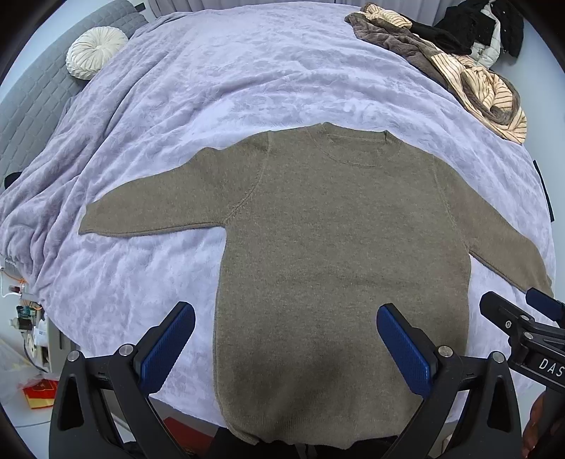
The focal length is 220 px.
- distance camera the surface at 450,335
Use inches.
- About 9.5 in
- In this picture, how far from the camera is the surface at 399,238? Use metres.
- About 0.299 m
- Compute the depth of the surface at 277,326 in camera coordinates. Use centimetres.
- About 27.7 cm
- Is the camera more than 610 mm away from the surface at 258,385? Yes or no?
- No
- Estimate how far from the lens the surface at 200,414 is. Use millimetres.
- About 246 mm
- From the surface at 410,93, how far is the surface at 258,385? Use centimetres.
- About 66.4 cm
